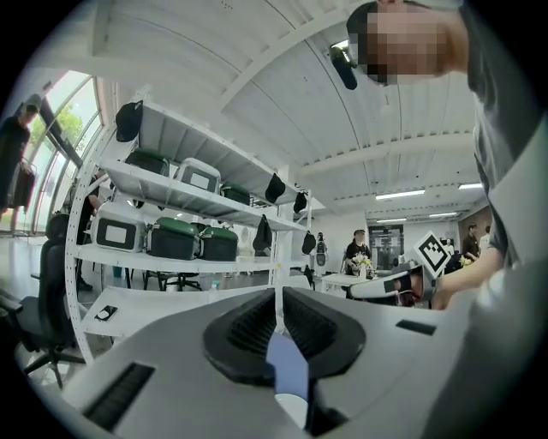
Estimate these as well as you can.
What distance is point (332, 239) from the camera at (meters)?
approx. 4.77 m

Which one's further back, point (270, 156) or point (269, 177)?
point (270, 156)

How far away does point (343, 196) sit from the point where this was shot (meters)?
approx. 3.88 m

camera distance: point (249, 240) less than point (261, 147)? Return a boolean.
false

